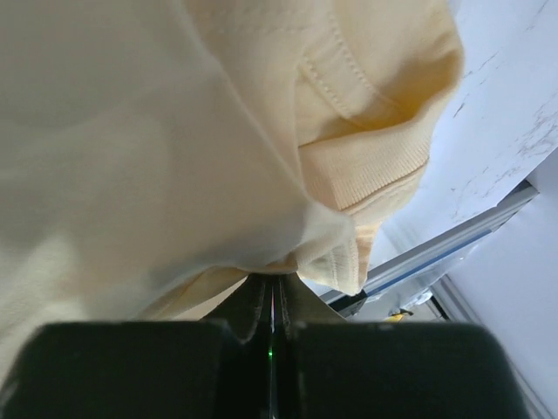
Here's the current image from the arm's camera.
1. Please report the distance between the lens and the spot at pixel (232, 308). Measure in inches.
3.4 inches
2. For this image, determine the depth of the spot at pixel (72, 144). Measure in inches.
2.7 inches
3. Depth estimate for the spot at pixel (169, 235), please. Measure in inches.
3.8 inches
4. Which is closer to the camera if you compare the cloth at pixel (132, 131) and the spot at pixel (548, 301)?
the cloth at pixel (132, 131)
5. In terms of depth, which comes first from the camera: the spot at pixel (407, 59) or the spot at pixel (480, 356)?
the spot at pixel (480, 356)
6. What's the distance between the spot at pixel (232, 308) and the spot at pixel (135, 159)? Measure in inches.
1.7 inches
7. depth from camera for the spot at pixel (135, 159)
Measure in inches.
3.0 inches
